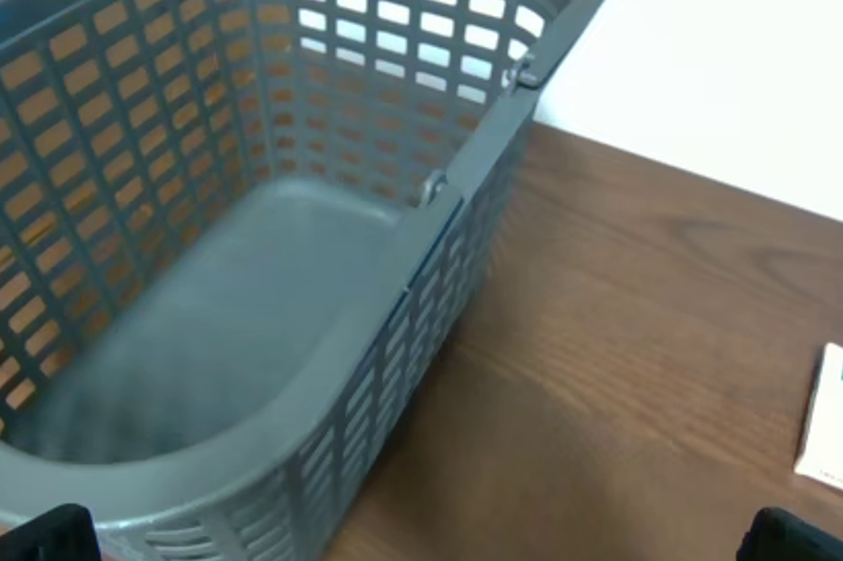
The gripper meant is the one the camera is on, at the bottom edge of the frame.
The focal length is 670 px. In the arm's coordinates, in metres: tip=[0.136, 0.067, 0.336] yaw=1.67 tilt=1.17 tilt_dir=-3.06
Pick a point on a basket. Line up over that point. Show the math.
Basket: pixel (27, 153)
Where the gripper would land: below the image
Gap right in the image ~ -0.222 m
Gap up in the image ~ 0.287 m
Image right, in the arm's axes = (cos(yaw), sin(yaw)) = (cos(1.67), sin(1.67)) = (-0.099, 0.995)
Image up, in the arm's axes = (-sin(yaw), cos(yaw)) = (-0.995, -0.099)
Move = gap right * image right + gap up * image up = -0.222 * (-0.099, 0.995) + 0.287 * (-0.995, -0.099) = (-0.264, -0.249) m
Target = tip + move = (0.136, 0.067) + (-0.264, -0.249) = (-0.128, -0.182) m
Length of the move = sqrt((-0.264)**2 + (-0.249)**2) = 0.363 m
Lined up to begin with (within 0.02 m)? 0.363 >= 0.02, so no
